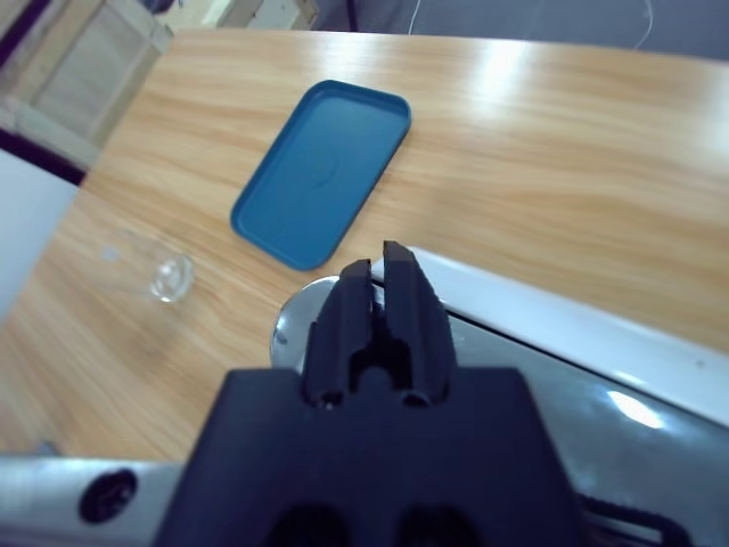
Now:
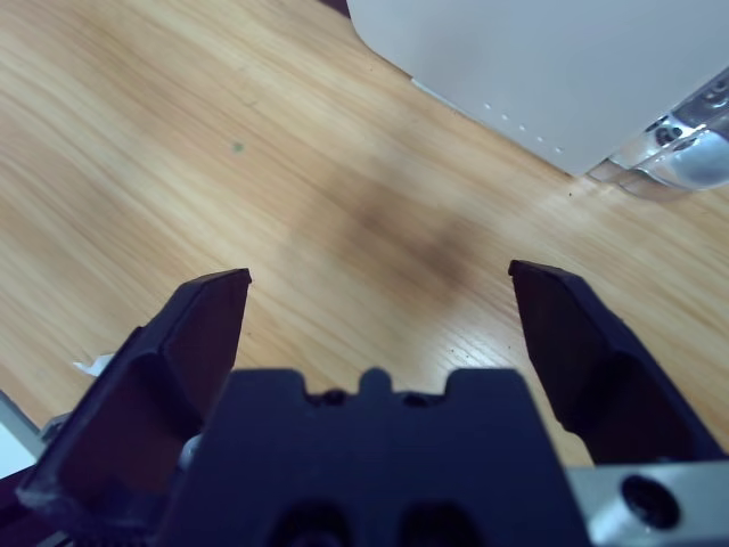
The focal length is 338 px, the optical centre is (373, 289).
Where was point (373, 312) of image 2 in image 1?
out of view
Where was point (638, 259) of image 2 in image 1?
out of view
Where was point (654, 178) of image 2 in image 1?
out of view
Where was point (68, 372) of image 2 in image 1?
out of view
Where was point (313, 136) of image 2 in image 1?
hidden
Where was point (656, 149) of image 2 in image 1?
out of view
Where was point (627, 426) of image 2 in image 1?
on the gripper
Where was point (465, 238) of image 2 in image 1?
out of view
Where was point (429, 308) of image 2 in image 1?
out of view
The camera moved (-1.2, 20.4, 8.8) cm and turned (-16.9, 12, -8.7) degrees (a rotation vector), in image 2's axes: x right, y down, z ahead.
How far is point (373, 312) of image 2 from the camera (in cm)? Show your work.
In image 1: out of view, so can't triangulate
Depth by eye ≈ 22.9 cm
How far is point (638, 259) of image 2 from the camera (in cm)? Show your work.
In image 1: out of view, so can't triangulate
Depth by eye ≈ 20.8 cm
